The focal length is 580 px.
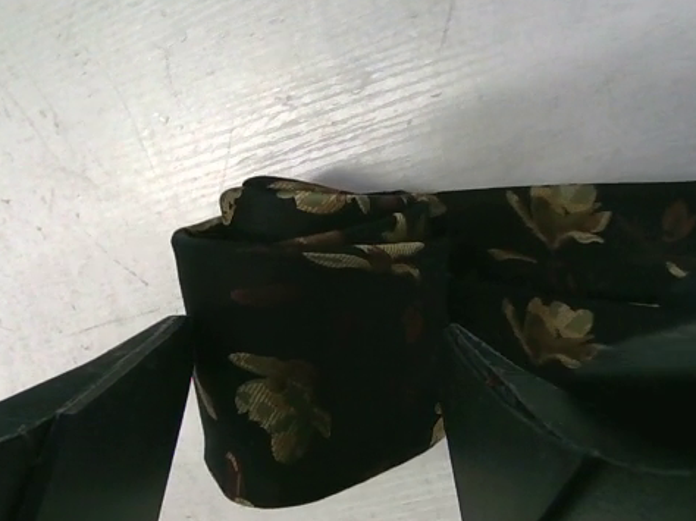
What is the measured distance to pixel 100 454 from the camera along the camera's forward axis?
9.1cm

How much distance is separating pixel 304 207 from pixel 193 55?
95 mm

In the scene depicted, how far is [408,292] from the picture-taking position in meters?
0.144

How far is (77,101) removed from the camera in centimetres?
20.8

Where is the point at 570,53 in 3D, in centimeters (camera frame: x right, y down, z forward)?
(6.8, -6.3, 17.8)

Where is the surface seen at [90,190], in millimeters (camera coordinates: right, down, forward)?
(-97, -27, 215)

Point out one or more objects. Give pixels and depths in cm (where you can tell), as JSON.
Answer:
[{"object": "tie", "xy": [306, 421]}, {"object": "white worktop", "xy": [483, 40], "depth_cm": 18.1}]

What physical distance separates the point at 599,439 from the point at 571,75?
0.448 ft

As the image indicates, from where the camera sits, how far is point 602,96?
0.179m

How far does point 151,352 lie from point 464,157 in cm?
11.9

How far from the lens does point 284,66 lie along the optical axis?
0.634 feet

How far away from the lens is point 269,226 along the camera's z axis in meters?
0.138

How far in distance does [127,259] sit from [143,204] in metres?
0.023

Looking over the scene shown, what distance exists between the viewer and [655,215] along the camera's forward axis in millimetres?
177

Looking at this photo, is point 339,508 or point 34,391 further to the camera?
point 339,508

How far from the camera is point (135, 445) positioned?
0.351 feet

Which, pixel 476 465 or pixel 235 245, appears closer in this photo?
pixel 476 465

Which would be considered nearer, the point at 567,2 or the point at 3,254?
the point at 567,2
